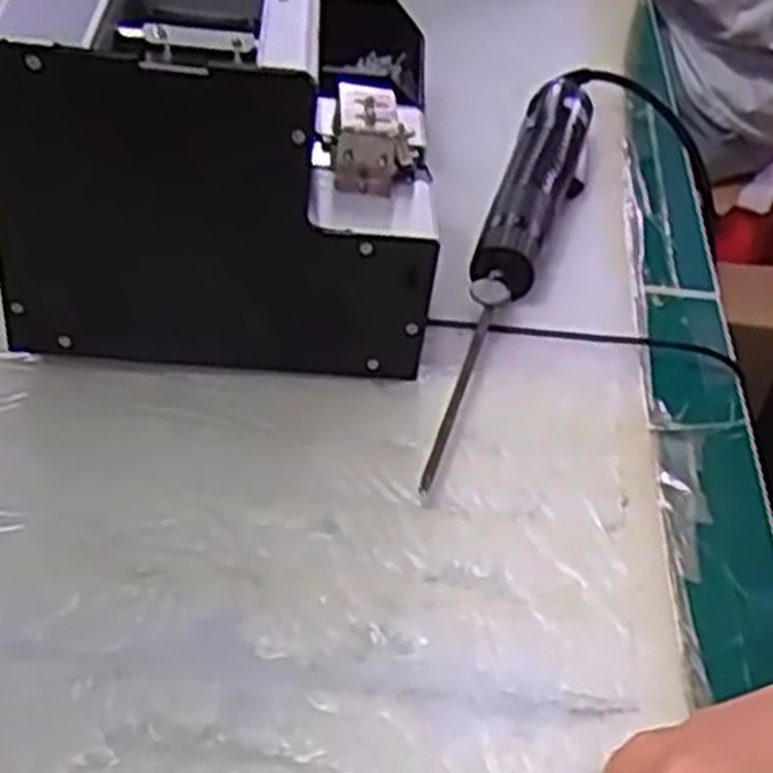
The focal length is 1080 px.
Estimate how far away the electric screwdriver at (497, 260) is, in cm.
56.2
